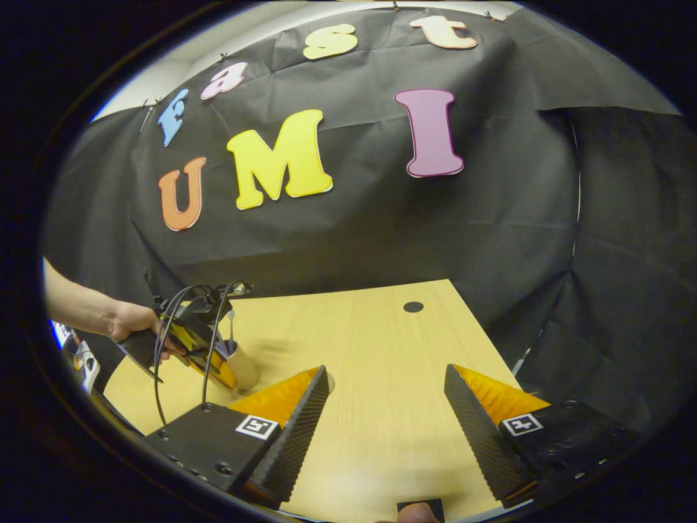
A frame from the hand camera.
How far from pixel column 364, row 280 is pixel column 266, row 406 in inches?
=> 28.2
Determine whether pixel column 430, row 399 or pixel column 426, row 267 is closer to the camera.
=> pixel column 430, row 399
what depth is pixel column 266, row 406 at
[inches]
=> 3.6
